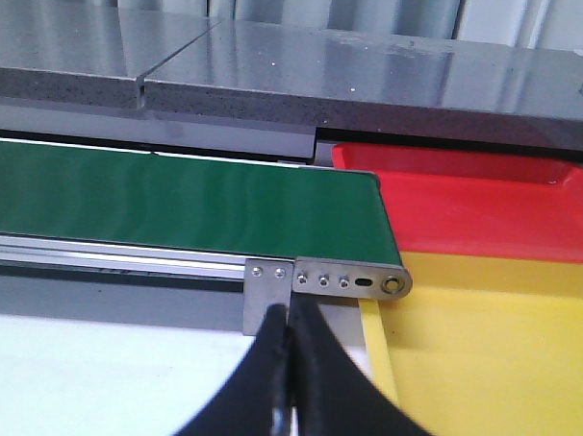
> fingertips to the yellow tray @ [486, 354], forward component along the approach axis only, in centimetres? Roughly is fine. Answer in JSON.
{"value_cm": 19}
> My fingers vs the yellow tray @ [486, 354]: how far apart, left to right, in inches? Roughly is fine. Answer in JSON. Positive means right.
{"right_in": 6}
